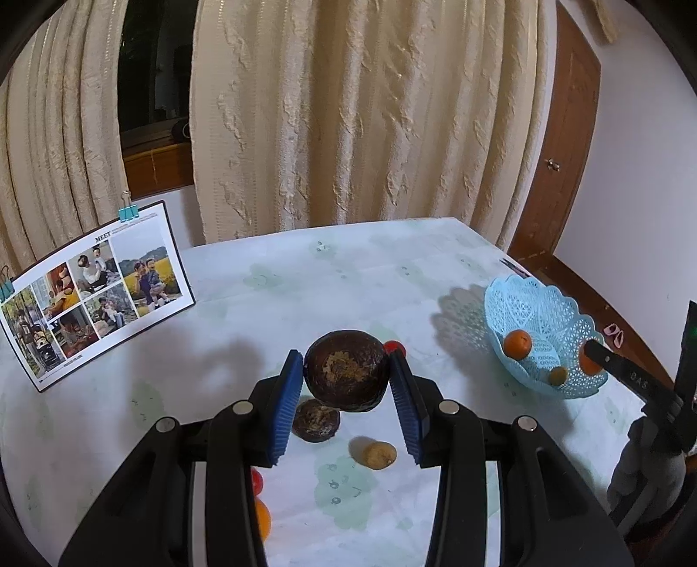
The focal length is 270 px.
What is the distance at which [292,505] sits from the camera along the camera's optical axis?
0.514 feet

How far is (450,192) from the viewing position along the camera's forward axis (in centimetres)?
82.7

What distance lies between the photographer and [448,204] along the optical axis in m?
0.864

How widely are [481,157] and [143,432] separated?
104.4 cm

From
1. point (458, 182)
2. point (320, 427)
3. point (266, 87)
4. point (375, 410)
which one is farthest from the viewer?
point (458, 182)

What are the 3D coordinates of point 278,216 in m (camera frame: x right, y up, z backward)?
(-0.155, 0.164, -0.587)

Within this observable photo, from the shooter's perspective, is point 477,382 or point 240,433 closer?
point 240,433

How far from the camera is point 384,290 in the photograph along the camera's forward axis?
1.244 feet

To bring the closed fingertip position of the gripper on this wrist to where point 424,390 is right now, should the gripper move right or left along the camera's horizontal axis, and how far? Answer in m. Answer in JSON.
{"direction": "right", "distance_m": 0.029}

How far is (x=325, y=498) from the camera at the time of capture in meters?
0.165

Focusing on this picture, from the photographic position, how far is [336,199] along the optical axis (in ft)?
2.060

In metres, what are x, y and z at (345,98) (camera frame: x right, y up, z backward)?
(-0.001, 0.400, -0.465)

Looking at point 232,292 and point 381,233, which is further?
point 381,233

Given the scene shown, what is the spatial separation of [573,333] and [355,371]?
386 millimetres

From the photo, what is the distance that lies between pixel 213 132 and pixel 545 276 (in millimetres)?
2586

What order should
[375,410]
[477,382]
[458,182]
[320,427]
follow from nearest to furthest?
[320,427] → [375,410] → [477,382] → [458,182]

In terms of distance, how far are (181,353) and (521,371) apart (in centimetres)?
36.2

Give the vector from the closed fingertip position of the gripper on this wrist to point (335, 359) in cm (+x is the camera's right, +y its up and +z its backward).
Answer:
(-0.4, 0.3, 1.4)

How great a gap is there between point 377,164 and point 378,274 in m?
0.406

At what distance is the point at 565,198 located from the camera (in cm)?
149.5

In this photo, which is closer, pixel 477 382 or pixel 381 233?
pixel 477 382

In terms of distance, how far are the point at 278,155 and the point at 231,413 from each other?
0.539m

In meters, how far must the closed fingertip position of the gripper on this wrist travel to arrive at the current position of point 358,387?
0.022

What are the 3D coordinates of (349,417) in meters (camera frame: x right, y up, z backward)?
(0.003, -0.120, -0.228)

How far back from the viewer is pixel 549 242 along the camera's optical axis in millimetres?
1777

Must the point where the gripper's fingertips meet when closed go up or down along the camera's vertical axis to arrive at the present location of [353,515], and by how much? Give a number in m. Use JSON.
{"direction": "down", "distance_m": 0.144}

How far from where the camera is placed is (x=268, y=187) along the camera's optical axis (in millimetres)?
558
